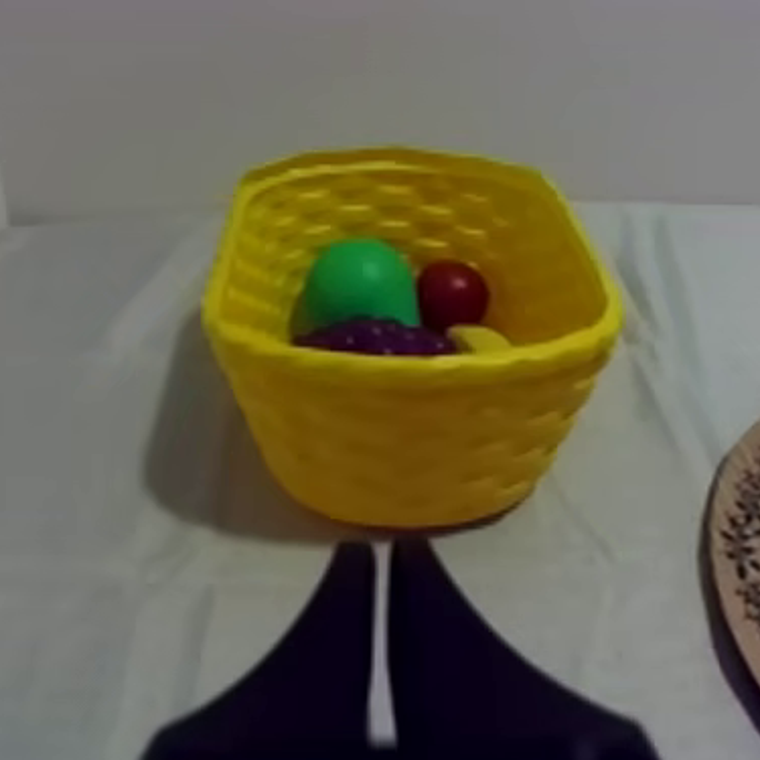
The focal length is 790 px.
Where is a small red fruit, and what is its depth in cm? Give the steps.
Location: (452, 294)
Opposite edges: (421, 299), (487, 288)
Size in pixels = √((487 − 421)² + (299 − 288)²) = 67 px
Physical size ≈ 4.3 cm
Depth = focal length × physical size / size in pixels = 790 × 4.3 / 67 = 50.7 cm
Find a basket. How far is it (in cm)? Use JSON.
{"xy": [412, 446], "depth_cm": 34.8}
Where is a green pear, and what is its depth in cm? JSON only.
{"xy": [357, 284], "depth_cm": 45.0}
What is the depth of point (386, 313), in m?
0.450
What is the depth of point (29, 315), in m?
0.587
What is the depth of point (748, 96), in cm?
61.6
